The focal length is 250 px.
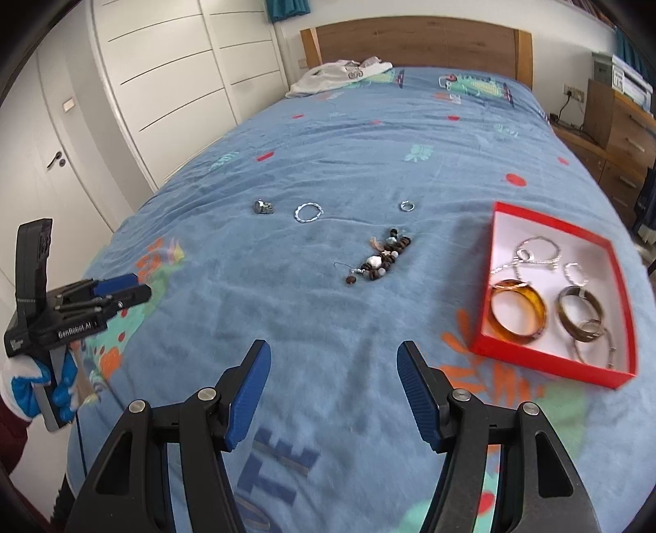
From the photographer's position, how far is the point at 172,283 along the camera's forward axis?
0.34 metres

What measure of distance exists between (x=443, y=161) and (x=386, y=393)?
0.42 meters

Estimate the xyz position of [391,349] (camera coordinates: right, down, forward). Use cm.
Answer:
(5.1, 6.2, 21.6)

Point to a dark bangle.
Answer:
[580,313]

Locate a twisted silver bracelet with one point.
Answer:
(308, 211)

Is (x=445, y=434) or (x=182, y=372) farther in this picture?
(x=182, y=372)

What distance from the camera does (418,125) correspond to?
55.1 cm

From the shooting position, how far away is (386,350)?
0.22m

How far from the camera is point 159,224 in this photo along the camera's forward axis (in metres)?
0.48

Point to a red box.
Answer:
[548, 360]

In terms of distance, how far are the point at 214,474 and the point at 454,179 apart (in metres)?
0.46

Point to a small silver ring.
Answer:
(406, 205)

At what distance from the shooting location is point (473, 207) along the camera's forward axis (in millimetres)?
317

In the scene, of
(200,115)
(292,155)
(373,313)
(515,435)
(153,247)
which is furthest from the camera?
(200,115)

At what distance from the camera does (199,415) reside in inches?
2.41

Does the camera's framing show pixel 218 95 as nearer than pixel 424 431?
No

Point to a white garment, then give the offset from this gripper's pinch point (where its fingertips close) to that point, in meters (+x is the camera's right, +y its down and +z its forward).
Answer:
(340, 76), offset (0.038, -1.152, 0.932)

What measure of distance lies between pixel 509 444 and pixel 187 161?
1554mm

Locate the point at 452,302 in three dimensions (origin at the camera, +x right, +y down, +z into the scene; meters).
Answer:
(0.119, 0.023, 0.234)

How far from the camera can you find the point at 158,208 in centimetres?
56.0

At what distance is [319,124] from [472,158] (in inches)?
17.68

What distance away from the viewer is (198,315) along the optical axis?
29.3 cm

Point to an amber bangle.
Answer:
[518,313]
